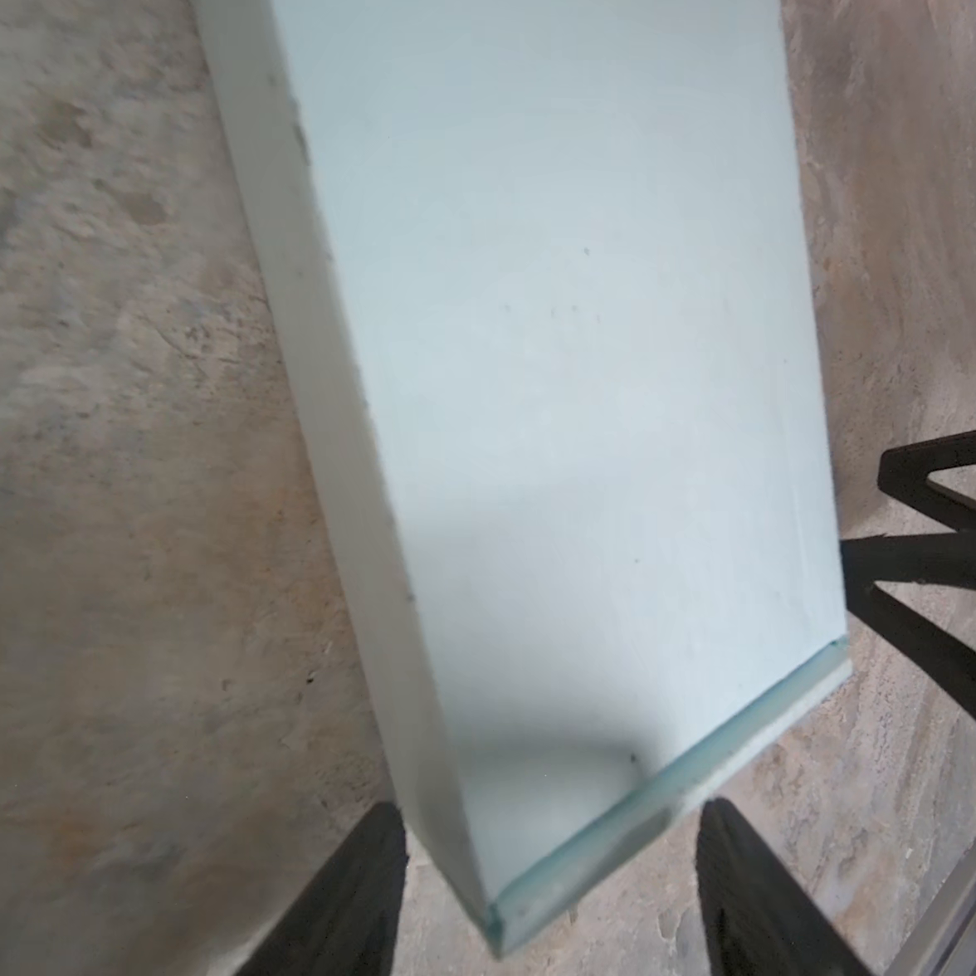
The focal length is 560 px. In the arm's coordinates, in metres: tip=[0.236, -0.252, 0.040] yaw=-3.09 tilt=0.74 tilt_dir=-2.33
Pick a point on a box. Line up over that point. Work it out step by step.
Box: pixel (558, 368)
Going straight down, the gripper lands at: (455, 758)
Error right in the picture ~ -0.005 m (measured parallel to the ground, though from here the point appears right of the landing spot)
Error up in the picture ~ 0.070 m
Picture right, in the arm's axes = (cos(yaw), sin(yaw)) = (cos(-3.09), sin(-3.09)) = (-0.999, -0.052)
Picture up, in the arm's axes = (-sin(yaw), cos(yaw)) = (0.052, -0.999)
Move = error right * picture right + error up * picture up = -0.005 * (-0.999, -0.052) + 0.070 * (0.052, -0.999) = (0.009, -0.070) m
Goal = tip + move = (0.236, -0.252) + (0.009, -0.070) = (0.245, -0.322) m
Length of the move = sqrt(0.009**2 + (-0.070)**2) = 0.071 m
Lined up before moving (within 0.02 m)? 0.071 >= 0.02, so no
